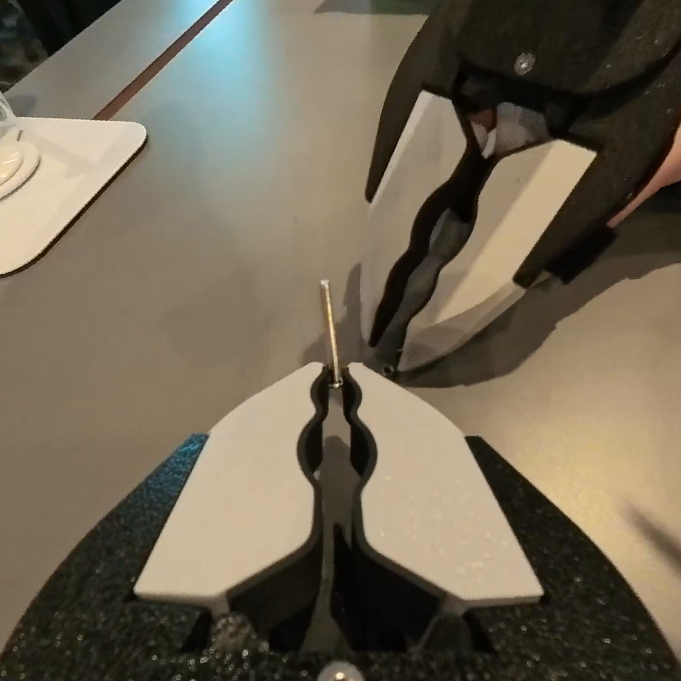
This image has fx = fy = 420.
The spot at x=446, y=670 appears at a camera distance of 2 inches.
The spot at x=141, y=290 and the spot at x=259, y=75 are 9 inches apart.
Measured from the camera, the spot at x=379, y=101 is 13 inches away.
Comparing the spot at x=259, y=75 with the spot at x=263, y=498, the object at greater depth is the spot at x=259, y=75.
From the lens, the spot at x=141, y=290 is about 10 inches away.
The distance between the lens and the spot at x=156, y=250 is 10 inches.
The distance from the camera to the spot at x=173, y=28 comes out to 19 inches.
